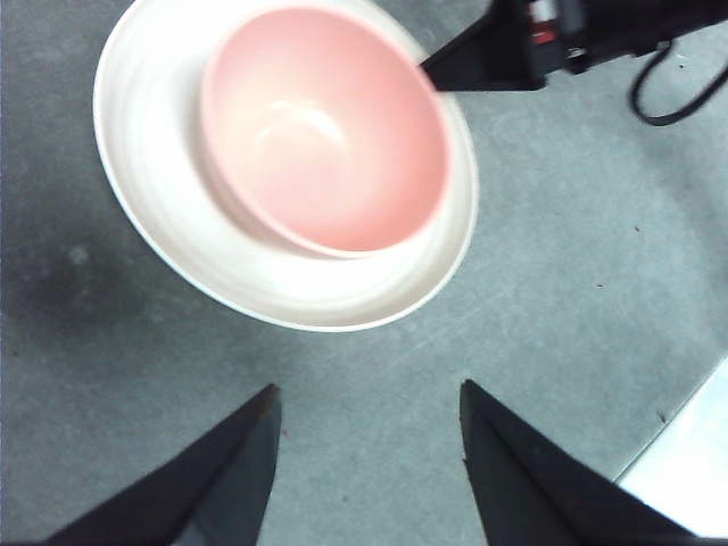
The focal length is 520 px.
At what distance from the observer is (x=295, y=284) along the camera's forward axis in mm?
293

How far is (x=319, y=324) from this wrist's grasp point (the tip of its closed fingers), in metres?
0.153

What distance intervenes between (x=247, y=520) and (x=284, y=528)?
0.193 meters

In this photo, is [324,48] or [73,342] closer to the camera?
[73,342]

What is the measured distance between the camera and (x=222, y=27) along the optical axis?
312mm

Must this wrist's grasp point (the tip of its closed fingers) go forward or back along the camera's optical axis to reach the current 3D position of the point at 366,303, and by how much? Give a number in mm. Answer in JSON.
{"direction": "forward", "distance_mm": 179}

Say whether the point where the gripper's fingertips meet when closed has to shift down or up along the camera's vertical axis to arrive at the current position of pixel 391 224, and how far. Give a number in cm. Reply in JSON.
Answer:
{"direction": "up", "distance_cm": 5.9}

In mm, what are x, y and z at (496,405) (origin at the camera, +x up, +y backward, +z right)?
(-27, -107, 26)

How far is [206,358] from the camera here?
0.287 meters

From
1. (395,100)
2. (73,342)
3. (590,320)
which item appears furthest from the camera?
(590,320)

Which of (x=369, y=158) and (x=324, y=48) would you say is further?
(x=369, y=158)

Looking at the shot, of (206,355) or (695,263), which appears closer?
(206,355)

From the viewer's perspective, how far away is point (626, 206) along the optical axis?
46.3 centimetres

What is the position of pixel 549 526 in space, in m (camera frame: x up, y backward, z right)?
(-0.036, -0.074, 0.025)

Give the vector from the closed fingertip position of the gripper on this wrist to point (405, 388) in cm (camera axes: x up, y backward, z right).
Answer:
(-4.2, -20.0, 2.0)

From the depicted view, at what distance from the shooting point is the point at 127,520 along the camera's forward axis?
7.1 cm

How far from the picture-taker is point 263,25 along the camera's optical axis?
272 millimetres

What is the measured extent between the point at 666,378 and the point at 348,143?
0.302 m

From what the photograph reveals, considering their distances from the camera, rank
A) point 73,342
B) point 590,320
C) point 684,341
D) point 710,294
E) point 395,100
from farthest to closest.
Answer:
1. point 710,294
2. point 684,341
3. point 590,320
4. point 395,100
5. point 73,342

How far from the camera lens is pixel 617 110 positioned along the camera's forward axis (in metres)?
0.512

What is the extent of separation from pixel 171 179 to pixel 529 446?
24.5cm

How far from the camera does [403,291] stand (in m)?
0.313

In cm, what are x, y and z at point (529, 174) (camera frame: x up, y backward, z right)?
(8.3, -43.3, 13.1)

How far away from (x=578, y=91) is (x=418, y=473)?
392mm

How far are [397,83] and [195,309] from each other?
7.05 inches

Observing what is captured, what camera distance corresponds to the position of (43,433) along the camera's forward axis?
0.814 ft

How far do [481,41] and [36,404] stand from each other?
30.5 centimetres
